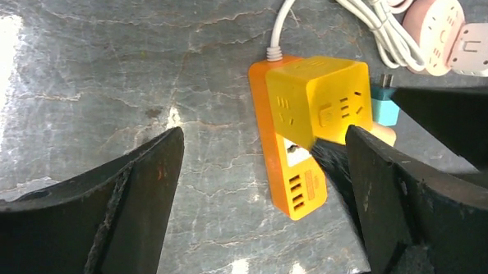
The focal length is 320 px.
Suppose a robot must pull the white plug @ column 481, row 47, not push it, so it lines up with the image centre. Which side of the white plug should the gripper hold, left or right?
left
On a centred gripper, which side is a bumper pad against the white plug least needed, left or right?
left
